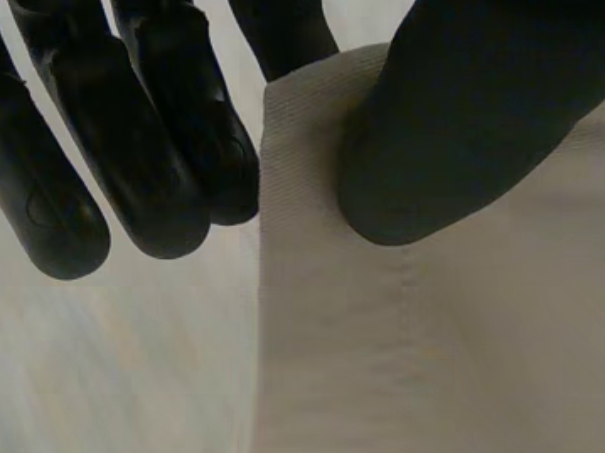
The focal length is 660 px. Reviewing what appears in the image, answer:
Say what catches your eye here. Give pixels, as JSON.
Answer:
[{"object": "shorts", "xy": [543, 411]}]

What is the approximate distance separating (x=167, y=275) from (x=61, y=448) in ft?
0.683

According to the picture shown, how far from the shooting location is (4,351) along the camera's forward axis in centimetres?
65.9

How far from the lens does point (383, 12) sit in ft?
2.492

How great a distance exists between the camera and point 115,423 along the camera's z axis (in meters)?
0.651

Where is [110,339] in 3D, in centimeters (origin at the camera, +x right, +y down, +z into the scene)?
(-20.1, 11.8, 67.1)

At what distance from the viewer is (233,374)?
67.2 centimetres

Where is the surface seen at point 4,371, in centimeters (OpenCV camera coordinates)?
(-31.0, 15.1, 65.5)

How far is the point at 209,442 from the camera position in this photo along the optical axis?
0.654 metres

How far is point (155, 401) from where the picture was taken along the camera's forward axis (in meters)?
0.660

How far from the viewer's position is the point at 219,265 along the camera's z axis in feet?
2.297

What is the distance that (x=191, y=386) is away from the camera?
0.666 m

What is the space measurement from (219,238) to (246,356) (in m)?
0.129
